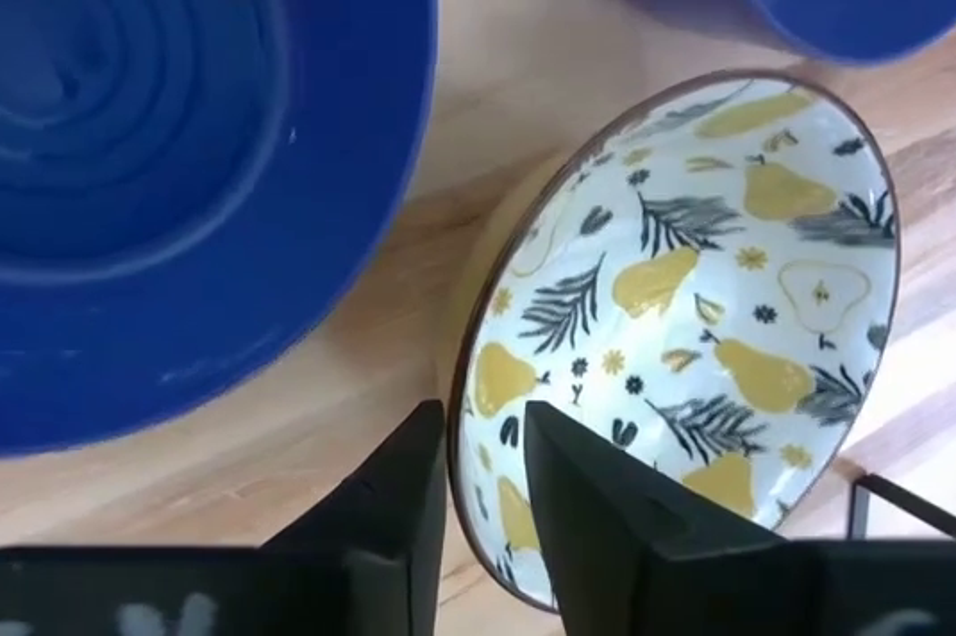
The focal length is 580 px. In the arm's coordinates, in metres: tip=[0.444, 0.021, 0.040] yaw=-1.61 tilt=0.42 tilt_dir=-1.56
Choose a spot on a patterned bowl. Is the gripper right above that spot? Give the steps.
Patterned bowl: pixel (694, 297)
Going straight down, the gripper lands at: (396, 337)
Error right in the image ≈ 0.079 m
Error up in the image ≈ 0.008 m
Image right, in the arm's axes = (cos(yaw), sin(yaw)) = (cos(-1.61), sin(-1.61)) = (-0.039, -0.999)
Image up, in the arm's axes = (-sin(yaw), cos(yaw)) = (0.999, -0.039)
Move = error right × image right + error up × image up = 0.079 × (-0.039, -0.999) + 0.008 × (0.999, -0.039) = (0.005, -0.079) m
New position = tip + move = (0.444, 0.021) + (0.005, -0.079) = (0.449, -0.058) m
Distance to move = √(0.005² + (-0.079)²) = 0.079 m
Lined up (within 0.02 m)? 0.079 ≥ 0.02, so no
